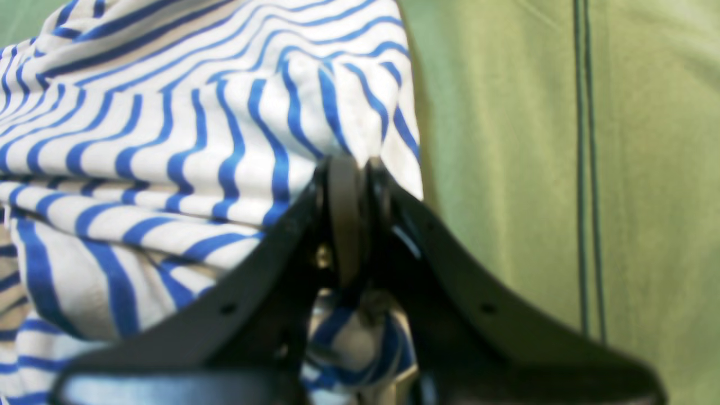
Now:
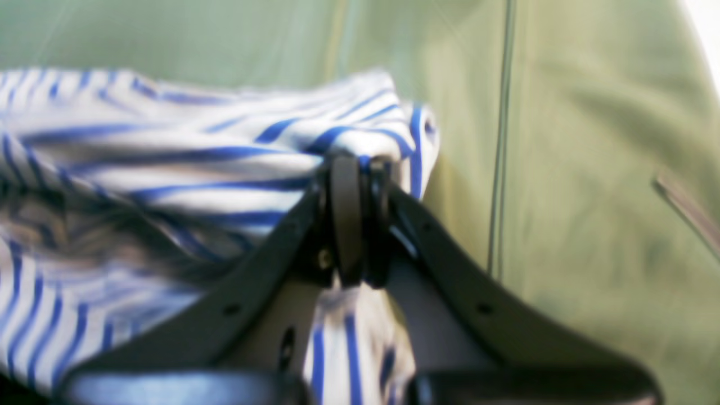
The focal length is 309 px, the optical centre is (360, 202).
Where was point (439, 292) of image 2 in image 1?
on the gripper
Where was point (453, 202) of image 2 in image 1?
[508, 242]
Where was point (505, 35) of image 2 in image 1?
out of view
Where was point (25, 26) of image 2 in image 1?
out of view
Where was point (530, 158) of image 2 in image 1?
[628, 161]
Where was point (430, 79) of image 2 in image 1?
[456, 53]
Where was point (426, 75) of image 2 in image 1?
[449, 48]
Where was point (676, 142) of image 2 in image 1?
out of view
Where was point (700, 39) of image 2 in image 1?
out of view
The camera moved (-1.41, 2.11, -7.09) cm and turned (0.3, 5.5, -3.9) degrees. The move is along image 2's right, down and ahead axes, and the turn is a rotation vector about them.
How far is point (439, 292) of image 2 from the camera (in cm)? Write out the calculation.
Same point in image 1: it moves with the camera, so can't triangulate
Depth by eye ~ 6.4 cm
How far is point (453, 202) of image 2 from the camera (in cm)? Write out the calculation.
Same point in image 1: (508, 242)
Lens distortion: small
Without the rotation = (508, 242) rotated by (-0.3, -5.5, 3.9) degrees = (470, 251)
Disparity in y = 251 - 202 = 49 px
Pixels from centre = 251 - 202 = 49 px
Depth = (focal length * move down - pixels from centre * move ahead) / disparity = (309 * 2.11 - 49 * (-7.09)) / 49 = (651.99 - (-347.41)) / 49 = 999.4 / 49 = 20.4 cm
